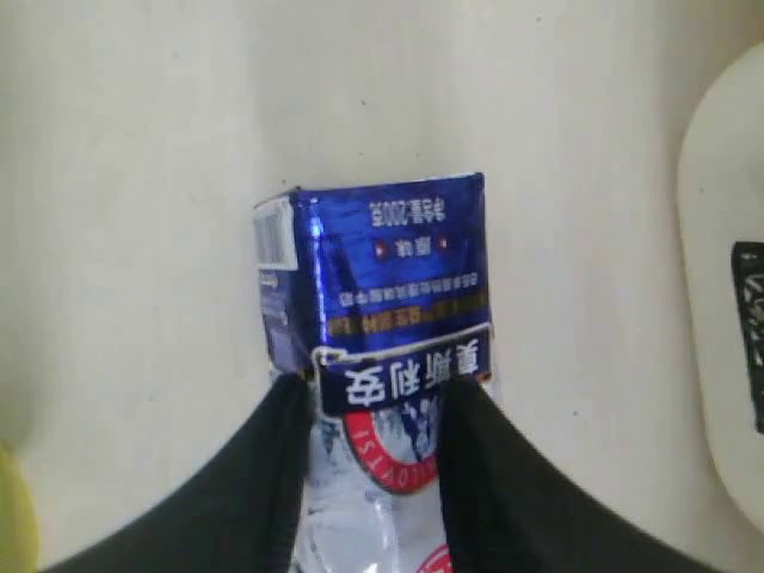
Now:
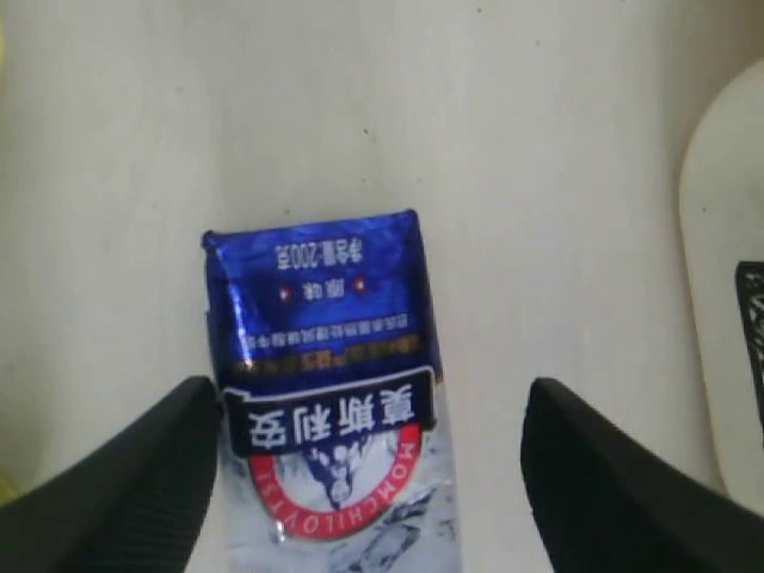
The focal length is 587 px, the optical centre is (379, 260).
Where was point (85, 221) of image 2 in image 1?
[91, 179]
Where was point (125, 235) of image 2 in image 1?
[132, 195]
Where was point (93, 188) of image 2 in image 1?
[100, 145]
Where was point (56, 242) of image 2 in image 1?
[62, 200]
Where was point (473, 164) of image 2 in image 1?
[487, 134]
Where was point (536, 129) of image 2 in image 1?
[553, 101]
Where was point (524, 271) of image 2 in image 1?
[535, 246]
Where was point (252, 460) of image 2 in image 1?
moved
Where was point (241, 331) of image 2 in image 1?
moved
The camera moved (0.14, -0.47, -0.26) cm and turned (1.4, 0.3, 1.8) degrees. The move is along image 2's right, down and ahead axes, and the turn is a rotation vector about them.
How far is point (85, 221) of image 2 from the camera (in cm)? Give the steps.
In image 1: (91, 179)
Lens distortion: small
Without the rotation = (91, 179) rotated by (-1.4, -0.3, -1.8) degrees = (86, 202)
Shift in y = 202 - 221 = -19 px
Pixels from centre = 202 - 260 = -58 px
Depth = (focal length × move down - pixels from centre × move ahead) / shift = (587 × (-0.47) - (-58) × (-0.26)) / (-19) = (-275.89 - 15.08) / (-19) = -290.97 / (-19) = 15.3 cm
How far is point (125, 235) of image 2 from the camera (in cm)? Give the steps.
In image 1: (132, 195)
Lens distortion: small
Without the rotation = (132, 195) rotated by (-1.4, -0.3, -1.8) degrees = (127, 217)
Shift in y = 217 - 235 = -18 px
Pixels from centre = 217 - 260 = -43 px
Depth = (focal length × move down - pixels from centre × move ahead) / shift = (587 × (-0.47) - (-43) × (-0.26)) / (-18) = (-275.89 - 11.18) / (-18) = -287.07 / (-18) = 15.9 cm
